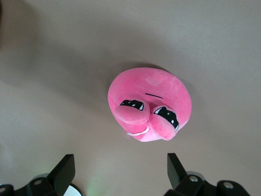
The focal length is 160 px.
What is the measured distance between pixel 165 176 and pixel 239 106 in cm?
31.3

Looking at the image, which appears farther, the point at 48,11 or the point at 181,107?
the point at 48,11

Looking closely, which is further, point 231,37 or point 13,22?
point 13,22

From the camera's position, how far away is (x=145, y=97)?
29.9cm

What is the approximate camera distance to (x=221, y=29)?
1.117 ft

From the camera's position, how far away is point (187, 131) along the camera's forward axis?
1.457 feet

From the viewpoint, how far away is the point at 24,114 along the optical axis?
534 millimetres

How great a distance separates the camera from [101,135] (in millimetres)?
506

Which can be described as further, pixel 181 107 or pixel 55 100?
pixel 55 100

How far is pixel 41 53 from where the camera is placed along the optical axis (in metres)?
0.440

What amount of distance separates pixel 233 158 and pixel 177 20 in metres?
0.407

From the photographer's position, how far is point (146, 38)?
37.6cm

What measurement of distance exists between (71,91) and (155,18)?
30.2 centimetres

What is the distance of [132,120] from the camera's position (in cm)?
24.3

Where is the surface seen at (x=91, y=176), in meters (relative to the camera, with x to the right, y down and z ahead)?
(-0.147, 0.292, 0.585)

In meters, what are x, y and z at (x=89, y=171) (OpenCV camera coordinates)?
(-0.154, 0.269, 0.577)

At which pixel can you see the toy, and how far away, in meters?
[150,104], 0.288 meters

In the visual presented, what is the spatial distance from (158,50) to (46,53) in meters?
0.308
